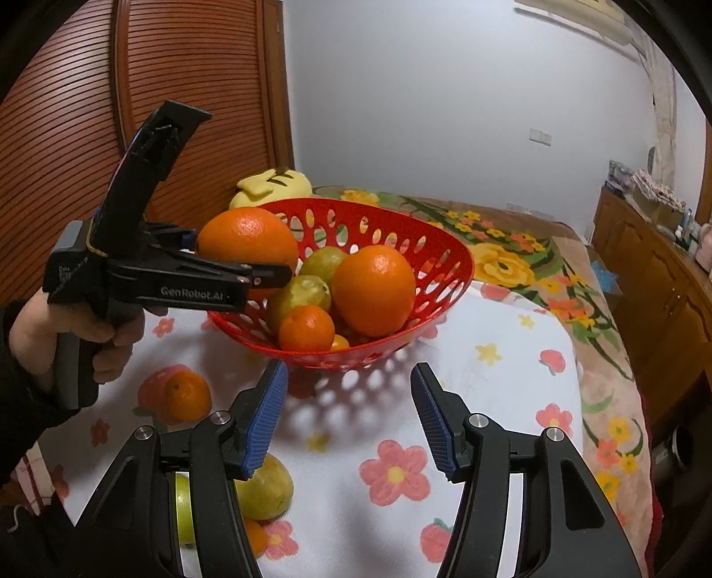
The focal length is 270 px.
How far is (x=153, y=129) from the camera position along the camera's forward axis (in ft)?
0.29

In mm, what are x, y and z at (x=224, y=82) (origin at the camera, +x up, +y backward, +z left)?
(837, -754, 489)

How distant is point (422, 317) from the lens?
0.23 meters

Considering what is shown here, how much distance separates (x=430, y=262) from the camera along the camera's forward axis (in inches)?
10.79

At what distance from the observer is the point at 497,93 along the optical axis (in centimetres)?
125.2

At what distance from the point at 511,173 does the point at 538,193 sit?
257 millimetres

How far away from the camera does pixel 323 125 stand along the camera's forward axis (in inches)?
74.16

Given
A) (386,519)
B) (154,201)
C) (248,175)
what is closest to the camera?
(386,519)

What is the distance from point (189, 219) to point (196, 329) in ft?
2.50

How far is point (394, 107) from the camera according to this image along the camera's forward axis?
161.5 cm

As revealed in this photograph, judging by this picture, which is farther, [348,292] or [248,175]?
[248,175]

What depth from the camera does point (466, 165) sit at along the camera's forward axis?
5.535 ft

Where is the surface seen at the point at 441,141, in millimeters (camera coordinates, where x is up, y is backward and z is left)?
(1091, -1648, -658)

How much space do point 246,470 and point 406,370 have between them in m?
0.20

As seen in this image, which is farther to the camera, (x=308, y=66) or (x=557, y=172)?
(x=308, y=66)

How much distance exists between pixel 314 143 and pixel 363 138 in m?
0.43

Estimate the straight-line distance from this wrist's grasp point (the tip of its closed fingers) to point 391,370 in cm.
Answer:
12.9

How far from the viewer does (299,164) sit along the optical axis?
7.179 ft

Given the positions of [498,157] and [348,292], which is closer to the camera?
[348,292]

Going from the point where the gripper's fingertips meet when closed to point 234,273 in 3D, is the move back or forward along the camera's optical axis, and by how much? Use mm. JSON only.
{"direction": "forward", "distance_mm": 25}

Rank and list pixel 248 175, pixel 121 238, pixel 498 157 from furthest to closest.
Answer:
pixel 498 157
pixel 248 175
pixel 121 238

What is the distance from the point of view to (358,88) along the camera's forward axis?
1.59m

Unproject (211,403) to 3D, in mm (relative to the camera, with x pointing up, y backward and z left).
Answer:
(-97, -209, 123)

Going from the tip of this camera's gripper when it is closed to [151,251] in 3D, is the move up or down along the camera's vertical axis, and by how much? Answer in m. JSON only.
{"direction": "up", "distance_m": 0.061}

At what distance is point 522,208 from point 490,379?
200.6cm

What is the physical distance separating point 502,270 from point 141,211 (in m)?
0.96

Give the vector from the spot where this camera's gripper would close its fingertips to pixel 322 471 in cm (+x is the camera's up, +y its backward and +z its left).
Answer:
(-9.6, -4.5, 2.1)
